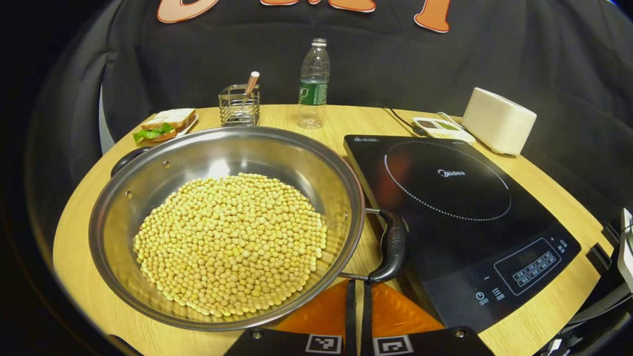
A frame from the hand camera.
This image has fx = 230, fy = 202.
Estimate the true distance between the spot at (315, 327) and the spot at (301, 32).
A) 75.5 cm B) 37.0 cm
A) 75.5 cm
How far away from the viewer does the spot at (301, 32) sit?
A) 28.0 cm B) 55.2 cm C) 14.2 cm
B) 55.2 cm
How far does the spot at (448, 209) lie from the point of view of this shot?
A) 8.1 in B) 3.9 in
A) 8.1 in
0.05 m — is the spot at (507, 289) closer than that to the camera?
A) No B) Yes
A) No
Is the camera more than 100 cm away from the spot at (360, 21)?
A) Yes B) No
B) No
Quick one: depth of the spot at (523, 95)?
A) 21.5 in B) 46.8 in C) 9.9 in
A) 21.5 in
